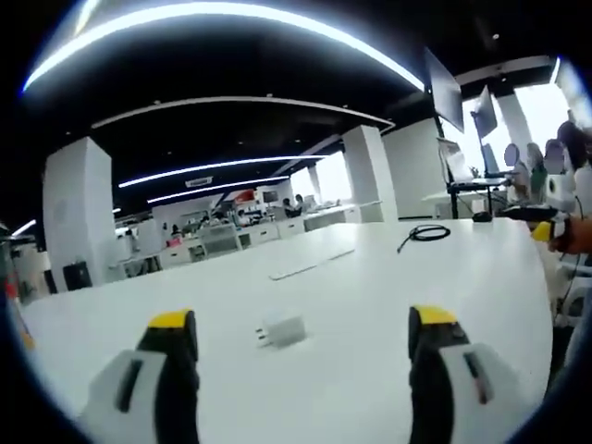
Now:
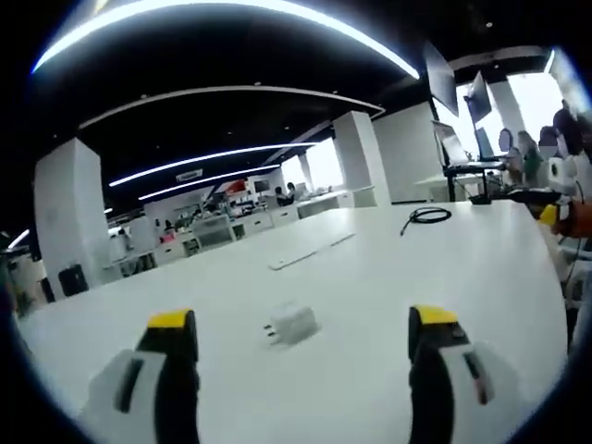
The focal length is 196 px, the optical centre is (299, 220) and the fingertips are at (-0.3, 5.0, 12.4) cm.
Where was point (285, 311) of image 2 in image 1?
[278, 317]
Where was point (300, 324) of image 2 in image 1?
[290, 329]
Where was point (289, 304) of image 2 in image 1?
[284, 313]
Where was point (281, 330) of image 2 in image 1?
[272, 334]
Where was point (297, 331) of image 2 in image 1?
[287, 336]
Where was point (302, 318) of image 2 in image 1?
[294, 325]
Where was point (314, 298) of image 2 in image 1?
[308, 308]
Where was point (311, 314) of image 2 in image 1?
[301, 322]
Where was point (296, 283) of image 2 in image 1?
[293, 293]
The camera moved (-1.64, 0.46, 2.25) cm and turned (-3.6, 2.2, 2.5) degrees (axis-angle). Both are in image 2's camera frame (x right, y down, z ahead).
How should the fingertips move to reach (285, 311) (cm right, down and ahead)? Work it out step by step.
In image 1: (278, 317)
Lens distortion: too large to triangulate
Estimated depth ≈ 22.3 cm
Right of the camera ≈ -1.8 cm
Down from the camera ≈ 11.2 cm
Offset = (right, down, depth) - fingertips = (-1.8, 11.2, 22.3) - (-0.3, 5.0, 12.4) = (-1.5, 6.2, 9.9) cm
Between the fingers? no
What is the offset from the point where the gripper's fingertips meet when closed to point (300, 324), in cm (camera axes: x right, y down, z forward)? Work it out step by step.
In image 1: (290, 329)
Lens distortion: noticeable, but triangulation still works here
With the camera's turn undone = (290, 329) rotated by (3.6, -2.2, -2.5) degrees = (287, 314)
Disparity in x = 287 - 300 = -13 px
Pixels from centre = 287 - 299 = -12 px
Depth = (focal length · move right - pixels from centre · move ahead) / disparity = (196 · (-1.64) - (-12) · 2.25) / (-13) = (-321.44 - (-27)) / (-13) = -294.44 / (-13) = 22.6 cm
Right of the camera ≈ 0.1 cm
Down from the camera ≈ 13.3 cm
Offset = (right, down, depth) - fingertips = (0.1, 13.3, 22.6) - (-0.3, 5.0, 12.4) = (0.4, 8.3, 10.2) cm
Between the fingers? no
